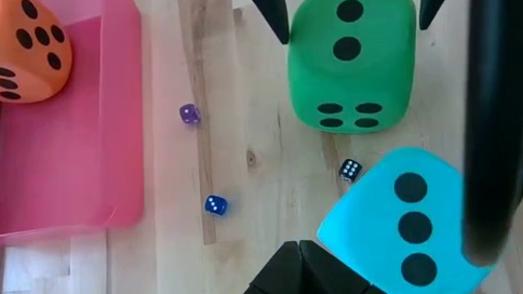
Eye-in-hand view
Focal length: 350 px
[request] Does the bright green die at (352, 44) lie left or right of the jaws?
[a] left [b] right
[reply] b
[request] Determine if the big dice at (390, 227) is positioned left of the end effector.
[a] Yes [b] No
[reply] b
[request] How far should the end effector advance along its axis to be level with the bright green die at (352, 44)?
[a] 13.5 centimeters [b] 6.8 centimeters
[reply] a
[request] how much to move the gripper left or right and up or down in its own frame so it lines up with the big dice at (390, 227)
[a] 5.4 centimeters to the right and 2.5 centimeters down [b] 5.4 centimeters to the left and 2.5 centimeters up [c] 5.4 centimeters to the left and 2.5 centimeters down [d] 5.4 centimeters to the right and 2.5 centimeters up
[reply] a
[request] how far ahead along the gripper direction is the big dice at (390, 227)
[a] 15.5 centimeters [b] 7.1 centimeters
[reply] b
